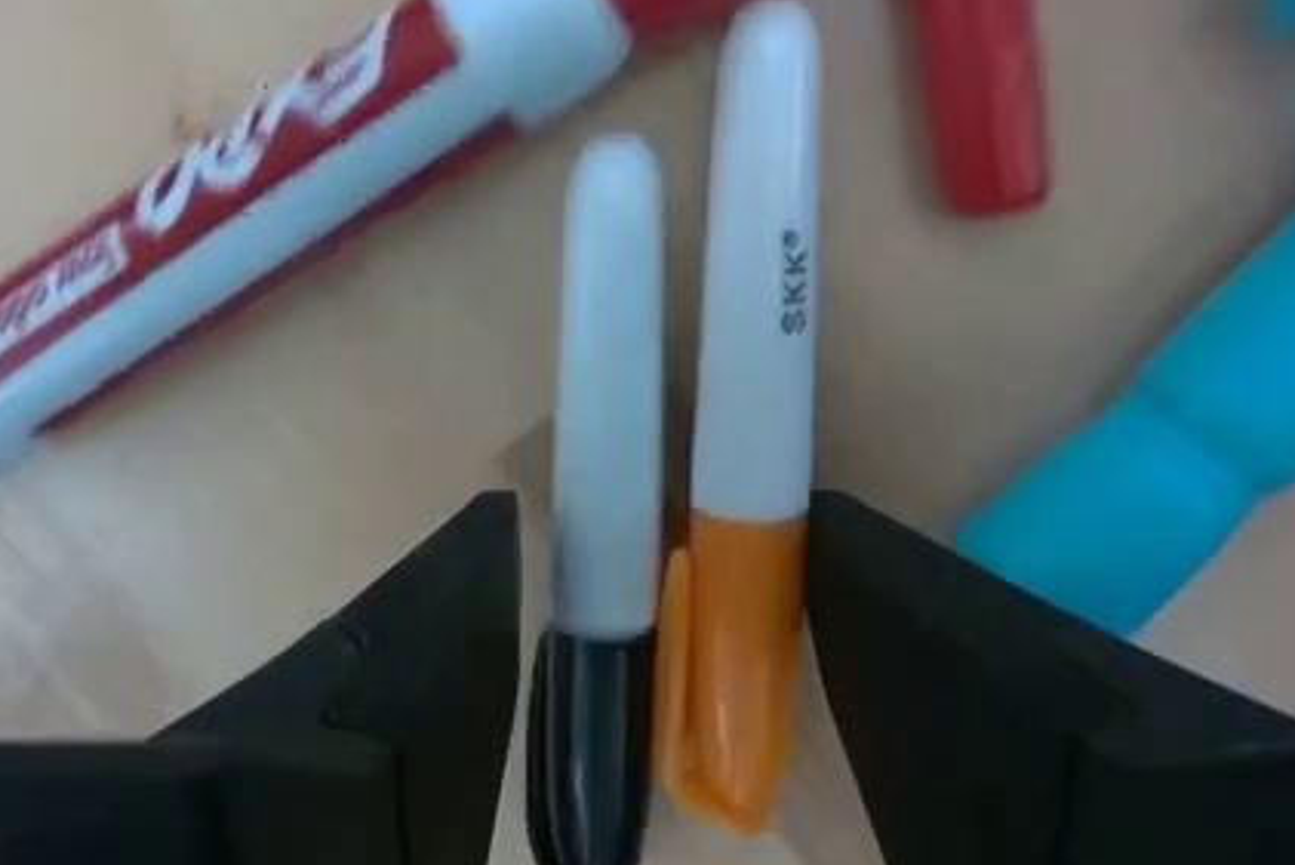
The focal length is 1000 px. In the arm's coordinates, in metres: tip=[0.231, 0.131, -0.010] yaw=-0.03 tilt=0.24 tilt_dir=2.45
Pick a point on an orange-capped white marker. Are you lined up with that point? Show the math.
Orange-capped white marker: at (739, 395)
Going straight down, the gripper lands at: (661, 522)
Offset right in the picture ≈ 0.009 m
Offset up in the picture ≈ 0.016 m
Picture right, in the arm's axes = (cos(yaw), sin(yaw)) = (cos(-0.03), sin(-0.03)) = (1.000, -0.030)
Picture up, in the arm's axes = (-sin(yaw), cos(yaw)) = (0.030, 1.000)
Move = offset right × picture right + offset up × picture up = 0.009 × (1.000, -0.030) + 0.016 × (0.030, 1.000) = (0.009, 0.016) m
New position = tip + move = (0.231, 0.131) + (0.009, 0.016) = (0.240, 0.147) m
Distance to move = √(0.009² + 0.016²) = 0.018 m
Lined up (within 0.02 m)? 0.018 < 0.02, so yes
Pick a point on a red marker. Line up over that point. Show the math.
Red marker: at (333, 118)
Going straight down, the gripper lands at: (661, 522)
Offset right in the picture ≈ -0.030 m
Offset up in the picture ≈ 0.043 m
Picture right, in the arm's axes = (cos(yaw), sin(yaw)) = (cos(-0.03), sin(-0.03)) = (1.000, -0.030)
Picture up, in the arm's axes = (-sin(yaw), cos(yaw)) = (0.030, 1.000)
Move = offset right × picture right + offset up × picture up = -0.030 × (1.000, -0.030) + 0.043 × (0.030, 1.000) = (-0.029, 0.044) m
New position = tip + move = (0.231, 0.131) + (-0.029, 0.044) = (0.202, 0.175) m
Distance to move = √((-0.029)² + 0.044²) = 0.053 m
Lined up before the move (within 0.02 m)? 0.053 ≥ 0.02, so no
